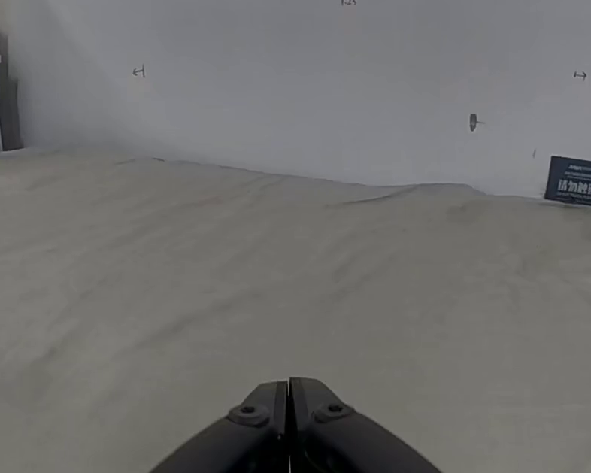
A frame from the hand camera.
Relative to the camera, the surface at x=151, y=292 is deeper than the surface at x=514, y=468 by 23 centimetres.
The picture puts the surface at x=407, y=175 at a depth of 108 centimetres.
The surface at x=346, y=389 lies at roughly 39 centimetres from the camera.
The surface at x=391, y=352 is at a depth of 44 centimetres.
